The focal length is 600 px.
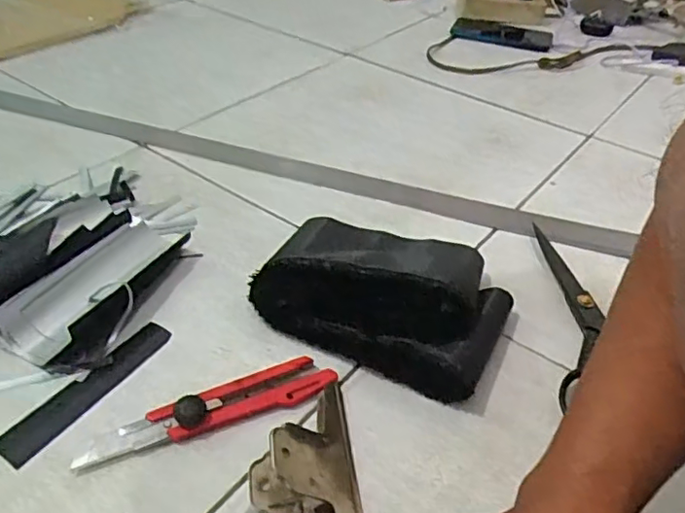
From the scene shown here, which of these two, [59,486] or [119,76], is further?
[119,76]

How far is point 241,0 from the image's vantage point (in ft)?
3.455

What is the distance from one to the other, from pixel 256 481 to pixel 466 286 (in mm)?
209

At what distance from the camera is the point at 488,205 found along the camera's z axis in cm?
64.6

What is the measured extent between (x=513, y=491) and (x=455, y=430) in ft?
0.186

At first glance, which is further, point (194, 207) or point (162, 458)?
point (194, 207)

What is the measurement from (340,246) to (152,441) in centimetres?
21.3

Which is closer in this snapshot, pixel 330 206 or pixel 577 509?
pixel 577 509

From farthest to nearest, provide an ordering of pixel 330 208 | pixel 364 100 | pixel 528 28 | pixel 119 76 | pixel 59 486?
pixel 528 28 → pixel 119 76 → pixel 364 100 → pixel 330 208 → pixel 59 486

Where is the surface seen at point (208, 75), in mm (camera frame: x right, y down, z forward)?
(-200, -272, 897)

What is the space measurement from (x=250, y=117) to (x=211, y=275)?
11.11 inches

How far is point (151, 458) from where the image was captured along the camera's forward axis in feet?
1.296

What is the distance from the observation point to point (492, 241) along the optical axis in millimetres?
595

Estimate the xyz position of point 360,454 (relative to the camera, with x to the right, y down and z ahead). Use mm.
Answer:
(12, 136, 411)

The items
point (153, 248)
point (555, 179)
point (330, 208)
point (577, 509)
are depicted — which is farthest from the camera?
point (555, 179)

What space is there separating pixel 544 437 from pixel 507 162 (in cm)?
38.5

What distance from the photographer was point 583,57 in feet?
3.179

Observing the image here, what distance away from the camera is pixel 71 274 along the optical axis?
19.62 inches

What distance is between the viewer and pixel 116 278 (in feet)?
1.713

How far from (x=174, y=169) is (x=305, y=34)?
42.0cm

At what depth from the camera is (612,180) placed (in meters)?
0.686

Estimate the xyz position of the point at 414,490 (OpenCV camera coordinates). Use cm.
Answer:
(4.7, 15.3, 39.1)

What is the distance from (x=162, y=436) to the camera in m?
0.402
